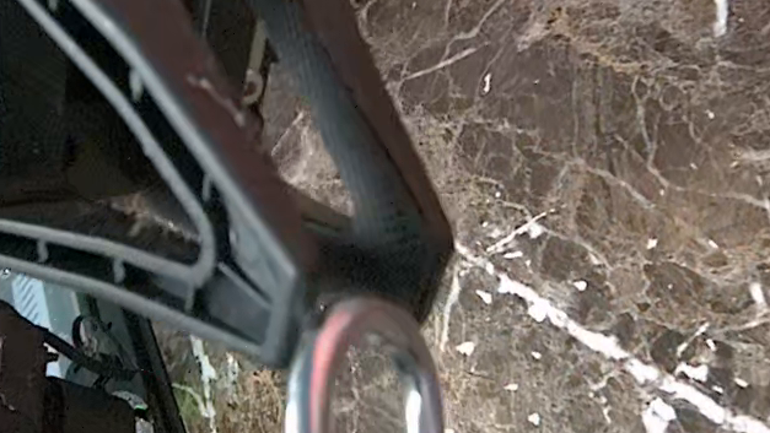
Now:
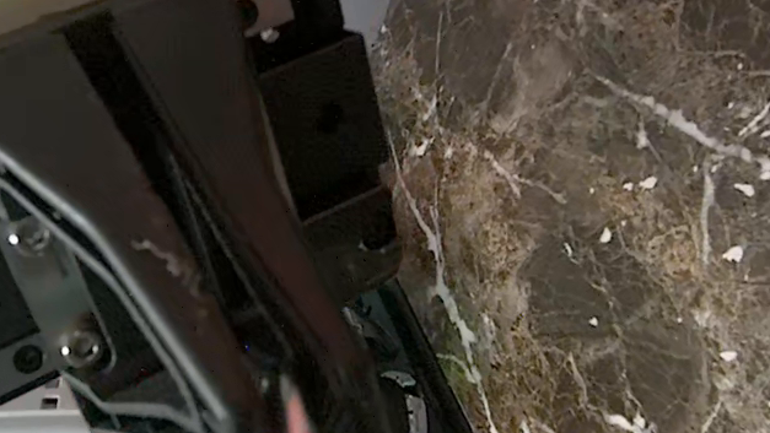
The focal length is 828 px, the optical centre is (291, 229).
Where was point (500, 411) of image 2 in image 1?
out of view
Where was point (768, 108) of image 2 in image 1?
[513, 235]
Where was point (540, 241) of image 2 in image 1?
hidden
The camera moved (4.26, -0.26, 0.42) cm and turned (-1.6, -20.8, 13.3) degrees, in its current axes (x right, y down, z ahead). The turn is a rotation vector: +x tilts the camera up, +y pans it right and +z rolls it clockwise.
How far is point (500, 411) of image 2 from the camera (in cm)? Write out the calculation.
In image 1: out of view, so can't triangulate
Depth by eye ≈ 42.7 cm
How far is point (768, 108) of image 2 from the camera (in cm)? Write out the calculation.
In image 1: (513, 235)
Lens distortion: small
Corrected for the turn = (513, 235) rotated by (1.6, 20.8, -13.3) degrees = (877, 110)
Parallax in x = 877 - 768 = 109 px
Pixels from centre = 877 - 291 = 586 px
Depth = (focal length × move right - pixels from centre × move ahead) / parallax = (828 × 4.26 - 586 × 0.42) / 109 = (3527.28 - 246.12) / 109 = 3281.16 / 109 = 30.1 cm
